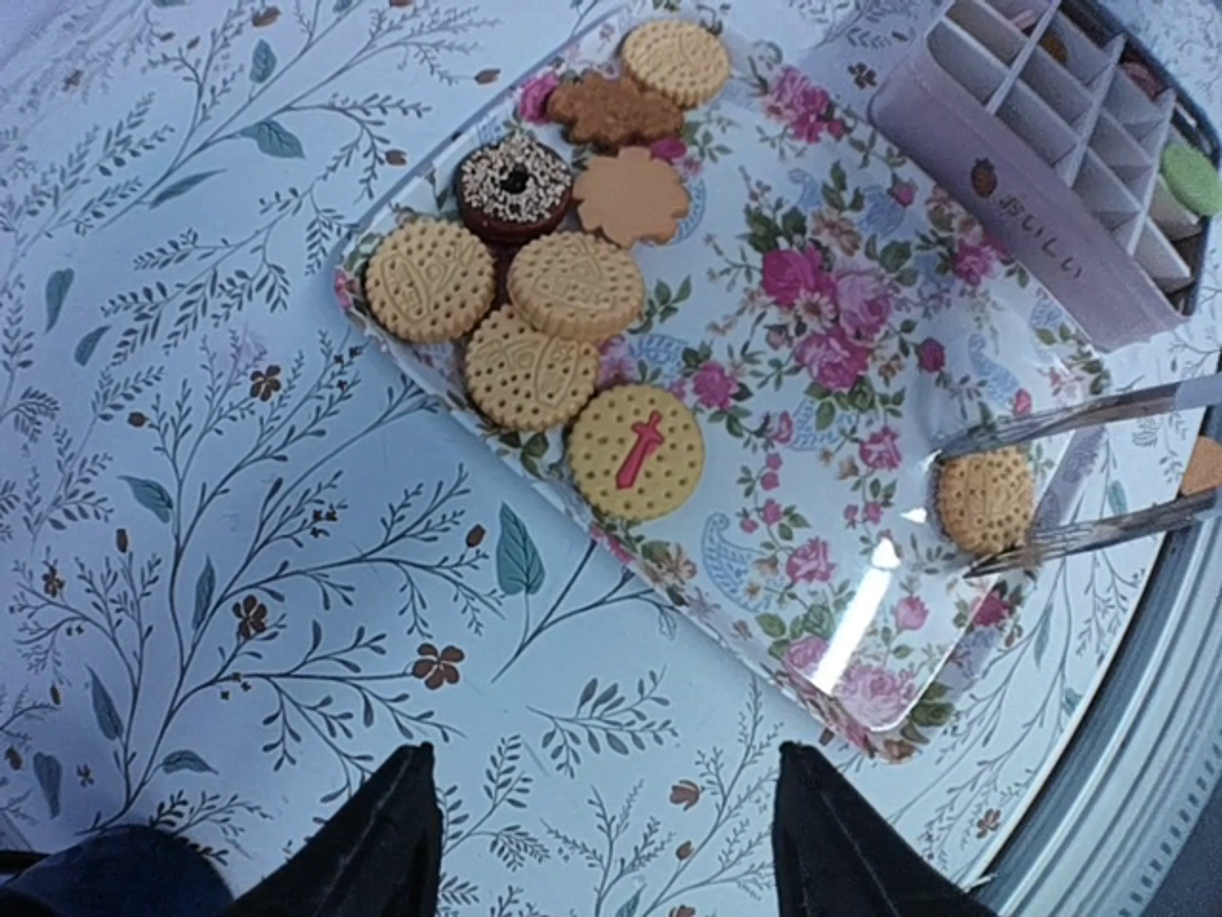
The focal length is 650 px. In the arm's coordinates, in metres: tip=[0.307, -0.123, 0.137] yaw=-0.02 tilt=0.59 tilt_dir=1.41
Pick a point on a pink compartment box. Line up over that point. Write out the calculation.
Pink compartment box: pixel (1032, 163)
Where the gripper would land: (574, 645)
Error right in the image ≈ 0.186 m
Error up in the image ≈ 0.185 m
Image right, in the arm's axes = (cos(yaw), sin(yaw)) = (cos(-0.02), sin(-0.02)) = (1.000, -0.020)
Image up, in the arm's axes = (-sin(yaw), cos(yaw)) = (0.020, 1.000)
Move = error right × image right + error up × image up = 0.186 × (1.000, -0.020) + 0.185 × (0.020, 1.000) = (0.190, 0.181) m
Goal = tip + move = (0.307, -0.123) + (0.190, 0.181) = (0.497, 0.058) m
Length of the move = √(0.190² + 0.181²) = 0.262 m
Already lined up (within 0.02 m)? 0.262 ≥ 0.02, so no
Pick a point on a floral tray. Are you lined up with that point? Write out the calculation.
Floral tray: pixel (841, 325)
Where the gripper would land: (574, 645)
Error right in the image ≈ 0.107 m
Error up in the image ≈ 0.121 m
Image right, in the arm's axes = (cos(yaw), sin(yaw)) = (cos(-0.02), sin(-0.02)) = (1.000, -0.020)
Image up, in the arm's axes = (-sin(yaw), cos(yaw)) = (0.020, 1.000)
Move = error right × image right + error up × image up = 0.107 × (1.000, -0.020) + 0.121 × (0.020, 1.000) = (0.109, 0.119) m
Goal = tip + move = (0.307, -0.123) + (0.109, 0.119) = (0.416, -0.004) m
Length of the move = √(0.109² + 0.119²) = 0.161 m
Lined up (within 0.02 m)? 0.161 ≥ 0.02, so no
